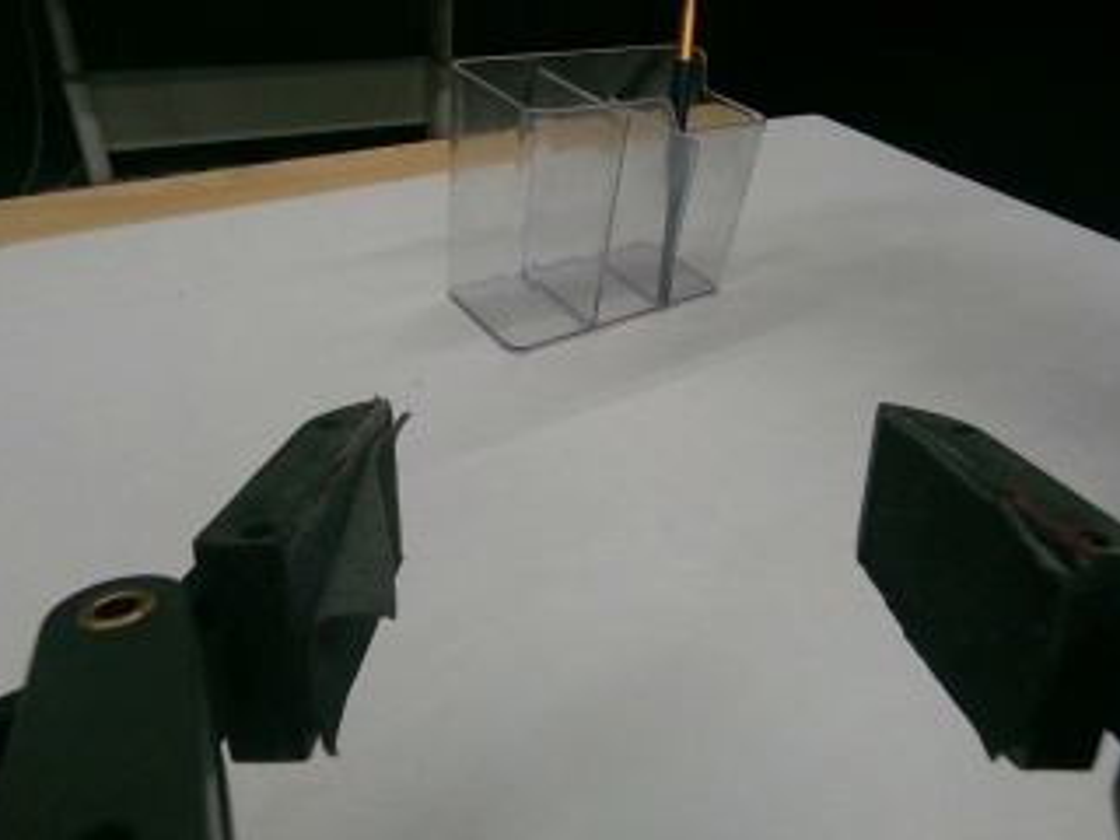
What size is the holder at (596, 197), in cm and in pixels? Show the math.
Real size ≈ 13.2 cm
Edge pixels: (453, 197), (743, 197)
Apparent size = 743 − 453 = 290 px
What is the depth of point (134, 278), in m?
0.334
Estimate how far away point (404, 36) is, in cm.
164.7
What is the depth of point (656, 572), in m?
0.239
